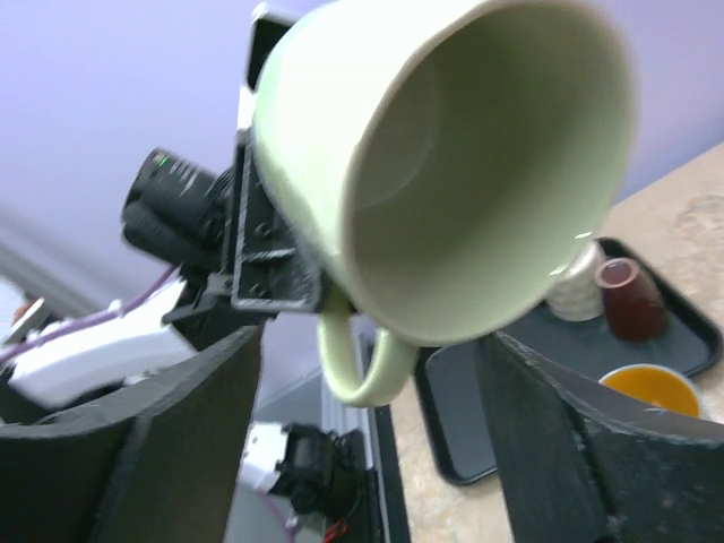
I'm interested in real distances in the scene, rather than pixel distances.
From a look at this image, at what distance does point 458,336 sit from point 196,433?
0.228ft

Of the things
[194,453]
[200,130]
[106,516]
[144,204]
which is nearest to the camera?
[106,516]

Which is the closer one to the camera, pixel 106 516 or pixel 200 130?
pixel 106 516

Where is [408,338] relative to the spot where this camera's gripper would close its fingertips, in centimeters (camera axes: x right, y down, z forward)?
(1.1, -0.2, -3.4)

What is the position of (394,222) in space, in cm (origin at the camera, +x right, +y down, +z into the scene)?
(0.9, -2.1, 16.8)

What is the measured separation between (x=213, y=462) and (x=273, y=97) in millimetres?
100

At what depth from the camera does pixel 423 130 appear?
0.546ft

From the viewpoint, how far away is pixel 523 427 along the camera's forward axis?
101 millimetres

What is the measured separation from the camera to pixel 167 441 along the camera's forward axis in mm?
82

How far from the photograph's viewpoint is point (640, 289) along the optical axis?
474 mm

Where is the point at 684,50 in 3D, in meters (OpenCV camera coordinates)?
(0.411, -0.299, 0.576)

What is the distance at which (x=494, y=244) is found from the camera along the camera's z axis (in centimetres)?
14.6

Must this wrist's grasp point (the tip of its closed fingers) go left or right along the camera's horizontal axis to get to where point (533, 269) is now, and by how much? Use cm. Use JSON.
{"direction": "right", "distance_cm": 5.1}

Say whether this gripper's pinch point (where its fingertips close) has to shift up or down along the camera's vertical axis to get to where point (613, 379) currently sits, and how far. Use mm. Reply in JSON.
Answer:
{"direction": "down", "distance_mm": 71}

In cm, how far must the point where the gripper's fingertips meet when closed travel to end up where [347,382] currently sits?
1.9

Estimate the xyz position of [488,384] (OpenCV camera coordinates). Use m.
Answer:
(0.035, 0.031, 0.132)

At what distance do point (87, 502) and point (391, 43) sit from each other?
0.296ft

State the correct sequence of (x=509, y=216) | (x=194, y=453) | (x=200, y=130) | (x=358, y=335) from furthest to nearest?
1. (x=358, y=335)
2. (x=200, y=130)
3. (x=509, y=216)
4. (x=194, y=453)

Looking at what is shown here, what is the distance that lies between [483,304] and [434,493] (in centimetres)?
48.9

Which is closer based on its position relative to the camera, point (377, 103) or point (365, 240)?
point (377, 103)

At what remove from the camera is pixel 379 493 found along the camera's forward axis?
59.1 cm

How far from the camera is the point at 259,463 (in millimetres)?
496

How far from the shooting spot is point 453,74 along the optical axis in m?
0.15

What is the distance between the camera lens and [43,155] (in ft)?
2.02

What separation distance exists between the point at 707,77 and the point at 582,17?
2.258ft

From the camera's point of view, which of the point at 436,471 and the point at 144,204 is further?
the point at 436,471

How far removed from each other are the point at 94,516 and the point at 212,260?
0.26 metres
